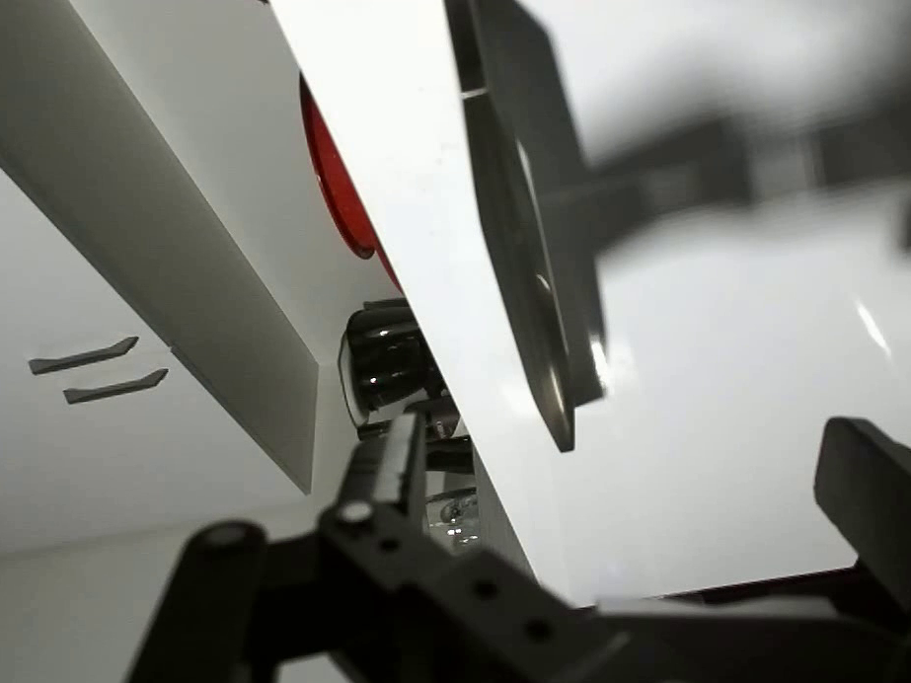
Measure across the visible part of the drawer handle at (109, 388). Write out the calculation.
Actual size ≈ 15.6 cm
Endpoints: (65, 398), (164, 376)
Size in pixels = √((164 - 65)² + (398 - 376)²) = 101 px
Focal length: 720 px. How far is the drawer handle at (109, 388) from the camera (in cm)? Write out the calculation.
Distance from the camera = focal length · actual size / size in pixels = 720 · 15.6 / 101 = 111.2 cm
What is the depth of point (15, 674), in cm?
137.9
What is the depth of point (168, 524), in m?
1.482
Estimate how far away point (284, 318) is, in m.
1.421
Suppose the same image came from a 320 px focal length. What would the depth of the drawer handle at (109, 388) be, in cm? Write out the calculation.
Distance from the camera = focal length · actual size / size in pixels = 320 · 15.6 / 101 = 49.4 cm
